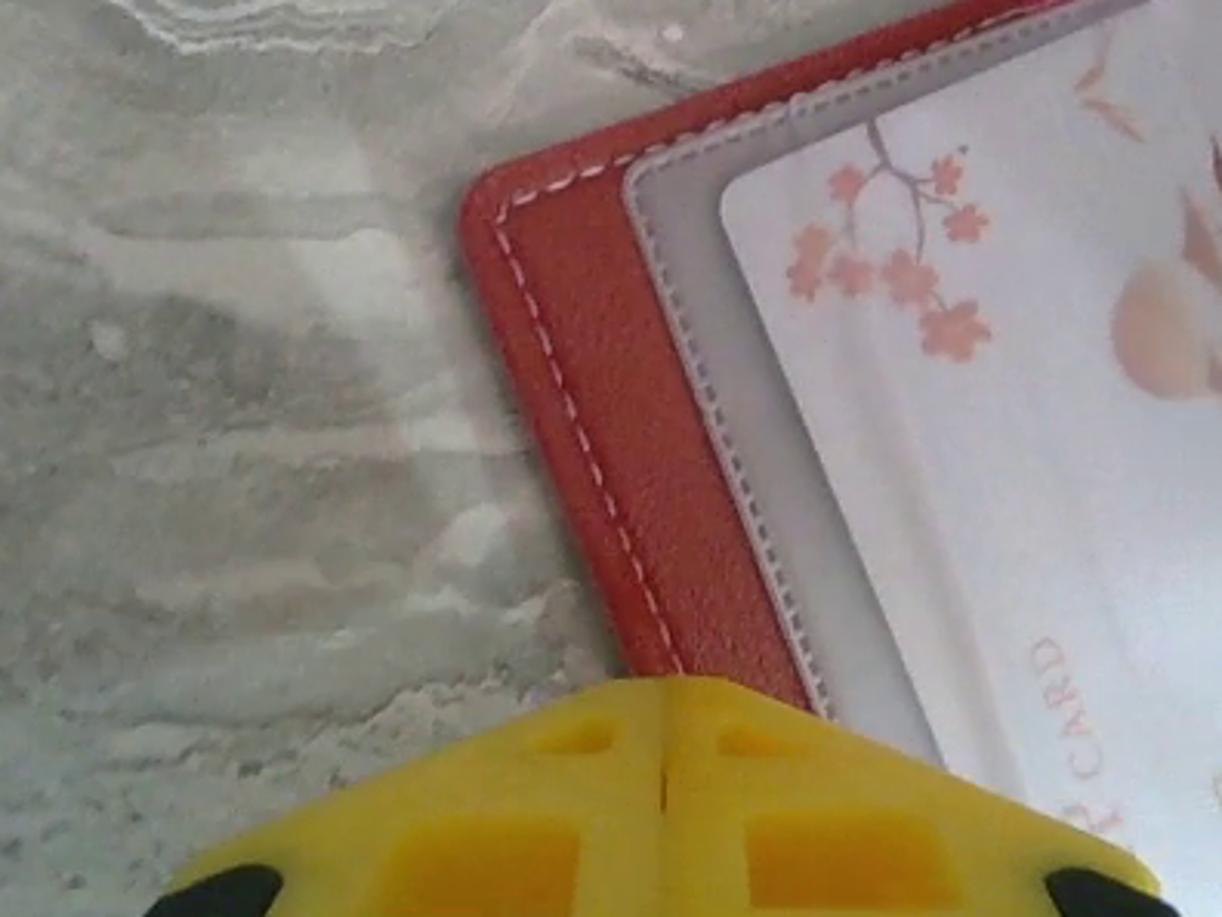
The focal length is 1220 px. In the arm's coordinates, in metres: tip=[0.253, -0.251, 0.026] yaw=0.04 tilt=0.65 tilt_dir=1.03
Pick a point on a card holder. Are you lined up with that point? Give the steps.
Card holder: pixel (569, 359)
Where the gripper would land, going straight down: (609, 710)
Offset right in the picture: about -0.006 m
Offset up in the picture: about 0.030 m
Picture right, in the arm's axes = (cos(yaw), sin(yaw)) = (cos(0.04), sin(0.04)) = (0.999, 0.040)
Picture up, in the arm's axes = (-sin(yaw), cos(yaw)) = (-0.040, 0.999)
Move = offset right * picture right + offset up * picture up = -0.006 * (0.999, 0.040) + 0.030 * (-0.040, 0.999) = (-0.007, 0.030) m
Goal = tip + move = (0.253, -0.251) + (-0.007, 0.030) = (0.246, -0.221) m
Length of the move = sqrt((-0.007)^2 + 0.030^2) = 0.031 m
Lined up (within 0.02 m)? 0.031 >= 0.02, so no
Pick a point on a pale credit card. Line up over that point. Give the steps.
Pale credit card: pixel (1093, 477)
Where the gripper would land, going straight down: (609, 710)
Offset right in the picture: about 0.043 m
Offset up in the picture: about 0.019 m
Picture right, in the arm's axes = (cos(yaw), sin(yaw)) = (cos(0.04), sin(0.04)) = (0.999, 0.040)
Picture up, in the arm's axes = (-sin(yaw), cos(yaw)) = (-0.040, 0.999)
Move = offset right * picture right + offset up * picture up = 0.043 * (0.999, 0.040) + 0.019 * (-0.040, 0.999) = (0.042, 0.021) m
Goal = tip + move = (0.253, -0.251) + (0.042, 0.021) = (0.295, -0.230) m
Length of the move = sqrt(0.042^2 + 0.021^2) = 0.047 m
Lined up already (within 0.02 m)? 0.047 >= 0.02, so no
